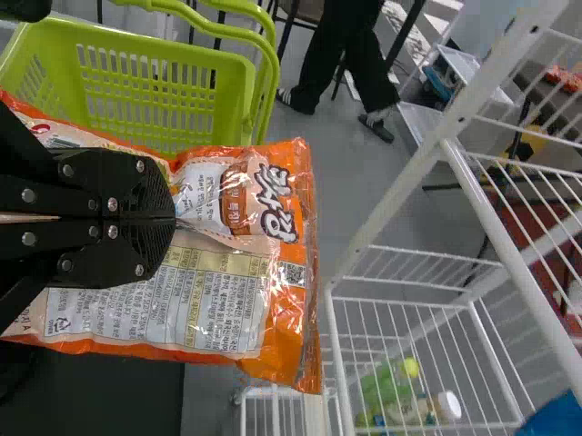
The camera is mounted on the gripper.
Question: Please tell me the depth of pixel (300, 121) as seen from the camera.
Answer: Maybe 203.6 cm.

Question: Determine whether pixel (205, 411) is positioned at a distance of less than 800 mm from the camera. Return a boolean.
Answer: False

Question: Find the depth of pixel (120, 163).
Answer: That's 13.2 cm.

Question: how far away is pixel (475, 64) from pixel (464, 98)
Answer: Best guess: 214.9 cm.

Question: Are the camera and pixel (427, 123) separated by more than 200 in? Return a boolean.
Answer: False

